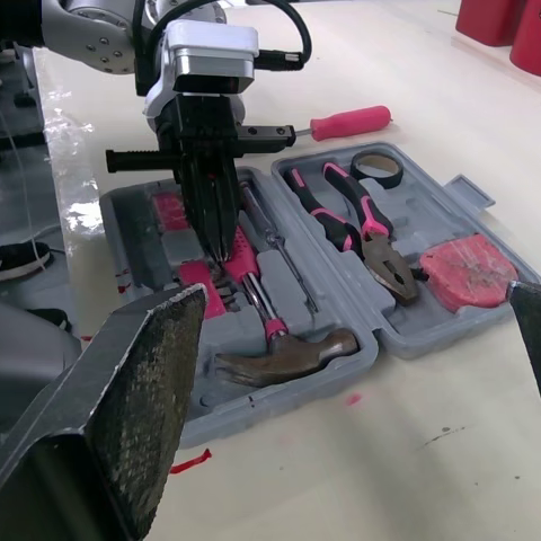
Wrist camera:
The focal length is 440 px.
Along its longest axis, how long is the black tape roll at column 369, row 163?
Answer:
About 0.043 m.
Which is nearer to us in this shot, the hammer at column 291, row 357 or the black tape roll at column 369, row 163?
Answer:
The hammer.
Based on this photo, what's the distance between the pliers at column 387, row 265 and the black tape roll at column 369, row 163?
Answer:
About 0.123 m.
